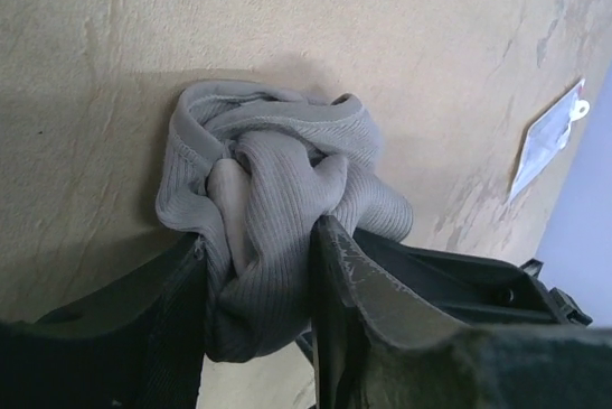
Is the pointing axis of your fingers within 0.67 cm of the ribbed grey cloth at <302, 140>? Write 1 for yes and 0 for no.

0

